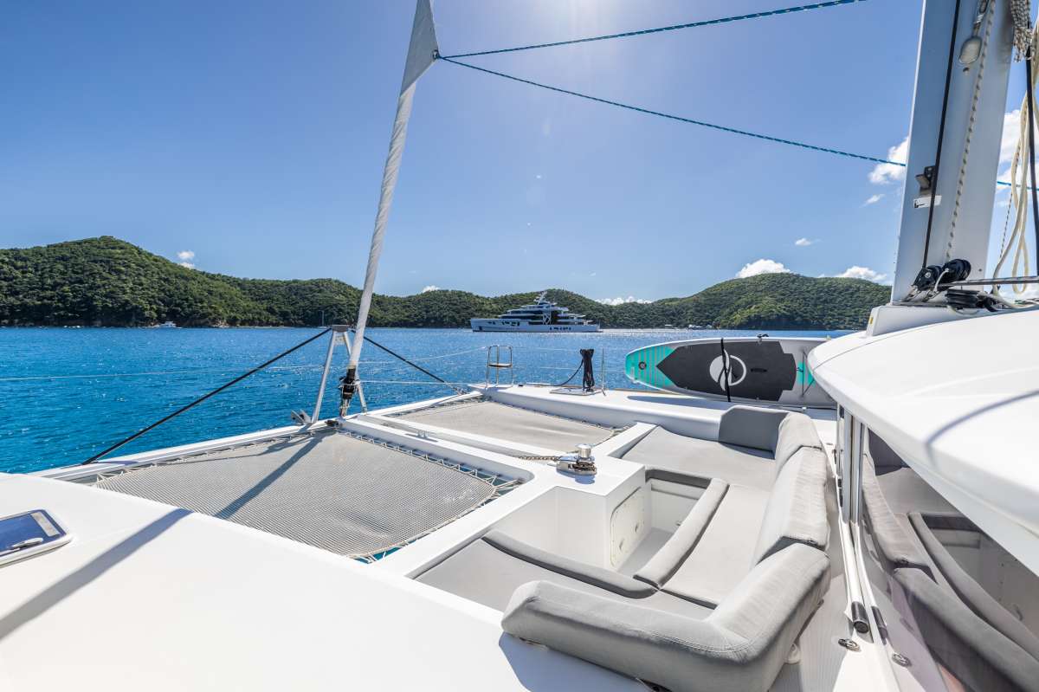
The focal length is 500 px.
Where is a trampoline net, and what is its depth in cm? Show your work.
Location: (319, 489)
Endpoints: (98, 480), (509, 489)
Span in pixels = √((509 − 98)² + (489 − 480)²) = 411 px
Real span ≈ 194.4 cm
Depth = focal length × real span ÷ span in pixels = 500 × 194.4 ÷ 411 = 236.5 cm
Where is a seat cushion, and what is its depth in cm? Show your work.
Location: (515, 572)
Endpoints: (416, 578), (708, 609)
Span in pixels = √((708 − 416)² + (609 − 578)²) = 294 px
Real span ≈ 107.0 cm
Depth = focal length × real span ÷ span in pixels = 500 × 107.0 ÷ 294 = 182.0 cm
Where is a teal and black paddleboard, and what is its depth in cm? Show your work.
Location: (732, 370)
Endpoints: (624, 362), (832, 399)
Span in pixels = √((832 − 624)² + (399 − 362)²) = 211 px
Real span ≈ 202.1 cm
Depth = focal length × real span ÷ span in pixels = 500 × 202.1 ÷ 211 = 478.9 cm
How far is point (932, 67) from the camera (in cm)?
203.5
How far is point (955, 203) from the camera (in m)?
2.017
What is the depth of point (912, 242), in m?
2.099
